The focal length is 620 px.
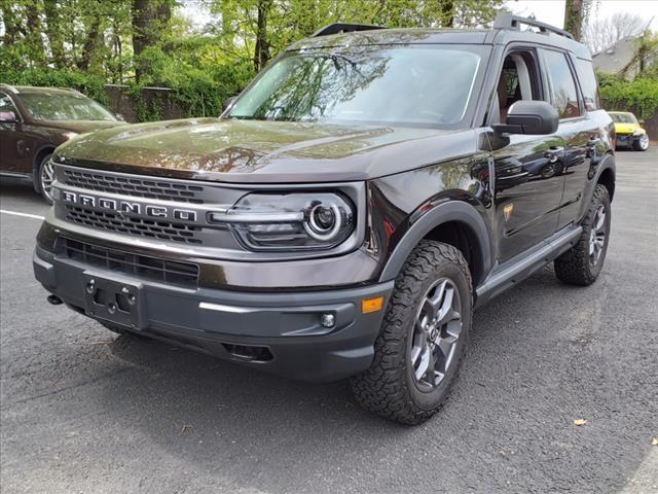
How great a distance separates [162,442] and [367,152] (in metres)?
1.59

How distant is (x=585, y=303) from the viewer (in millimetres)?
4891

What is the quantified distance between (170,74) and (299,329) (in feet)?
46.5

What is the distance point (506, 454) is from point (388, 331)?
2.55 ft

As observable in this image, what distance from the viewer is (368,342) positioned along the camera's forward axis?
8.32ft

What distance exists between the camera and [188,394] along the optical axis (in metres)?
3.24

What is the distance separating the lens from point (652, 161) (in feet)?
67.2

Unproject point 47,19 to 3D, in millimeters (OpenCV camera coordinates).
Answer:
(-6419, -5198, 14109)

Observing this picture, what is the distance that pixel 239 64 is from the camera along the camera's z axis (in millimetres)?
16562

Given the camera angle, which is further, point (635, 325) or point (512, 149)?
point (635, 325)

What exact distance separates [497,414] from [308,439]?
0.97 meters

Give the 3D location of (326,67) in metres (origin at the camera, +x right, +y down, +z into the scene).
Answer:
(-0.02, -1.13, 3.91)

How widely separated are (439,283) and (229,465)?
1247mm

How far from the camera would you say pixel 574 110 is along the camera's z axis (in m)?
4.73

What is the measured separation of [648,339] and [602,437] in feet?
4.97

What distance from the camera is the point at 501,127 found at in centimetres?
340

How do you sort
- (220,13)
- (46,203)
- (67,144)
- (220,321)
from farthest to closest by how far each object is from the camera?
(220,13) > (46,203) > (67,144) > (220,321)

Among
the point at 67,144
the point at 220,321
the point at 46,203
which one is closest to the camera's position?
the point at 220,321

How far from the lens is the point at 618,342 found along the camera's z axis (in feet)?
13.3

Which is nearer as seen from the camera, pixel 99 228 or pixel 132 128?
pixel 99 228

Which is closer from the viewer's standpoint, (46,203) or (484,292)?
(484,292)

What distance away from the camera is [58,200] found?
3.02 m

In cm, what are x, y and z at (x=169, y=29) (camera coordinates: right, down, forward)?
(-423, -576, 1636)
